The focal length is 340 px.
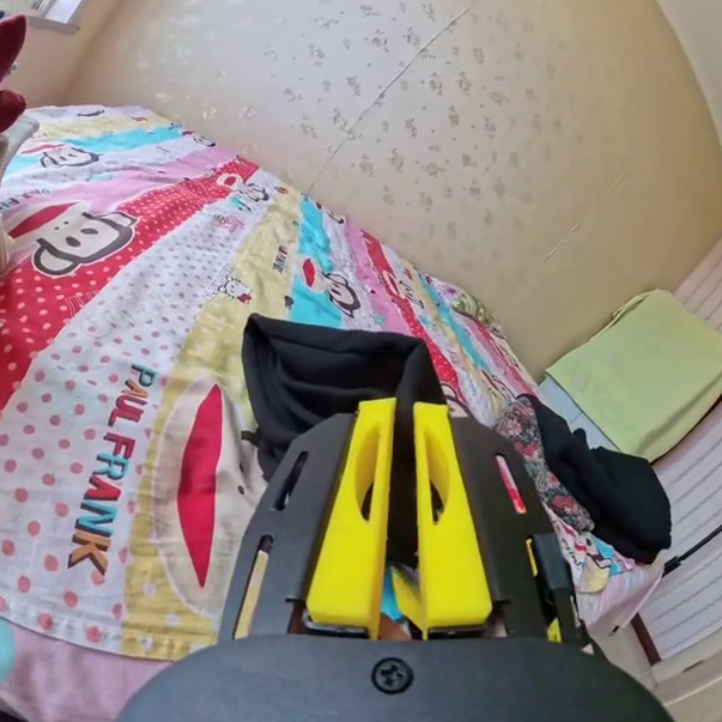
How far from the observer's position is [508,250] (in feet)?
6.087

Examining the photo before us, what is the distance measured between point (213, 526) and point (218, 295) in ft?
1.120

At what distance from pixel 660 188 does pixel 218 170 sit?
263.6cm

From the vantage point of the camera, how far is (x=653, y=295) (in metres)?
2.070

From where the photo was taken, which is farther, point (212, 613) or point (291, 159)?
point (291, 159)

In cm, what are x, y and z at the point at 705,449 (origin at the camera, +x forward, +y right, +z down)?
(162.8, 260.7, 57.0)

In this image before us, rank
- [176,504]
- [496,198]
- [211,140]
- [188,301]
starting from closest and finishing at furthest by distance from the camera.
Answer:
[176,504] < [188,301] < [211,140] < [496,198]

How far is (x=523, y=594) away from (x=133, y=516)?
228mm

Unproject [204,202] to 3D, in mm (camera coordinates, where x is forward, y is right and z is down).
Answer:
(717, -371, -375)

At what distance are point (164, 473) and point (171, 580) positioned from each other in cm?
7.9

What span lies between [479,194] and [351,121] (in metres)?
0.755

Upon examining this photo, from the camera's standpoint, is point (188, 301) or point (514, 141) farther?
point (514, 141)

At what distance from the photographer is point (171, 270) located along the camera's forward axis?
16.91 inches

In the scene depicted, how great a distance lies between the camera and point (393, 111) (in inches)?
53.87

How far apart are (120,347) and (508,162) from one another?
6.271ft

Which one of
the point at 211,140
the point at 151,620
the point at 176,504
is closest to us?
the point at 151,620

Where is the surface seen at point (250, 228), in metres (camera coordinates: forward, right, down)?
(0.750, -0.259, -0.312)

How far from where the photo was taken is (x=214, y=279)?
48.9 centimetres

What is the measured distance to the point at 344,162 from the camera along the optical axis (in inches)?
58.69

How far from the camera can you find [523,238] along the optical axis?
181.6 cm

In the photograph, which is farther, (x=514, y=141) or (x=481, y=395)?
(x=514, y=141)

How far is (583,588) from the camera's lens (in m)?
0.412

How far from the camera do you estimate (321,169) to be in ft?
4.910
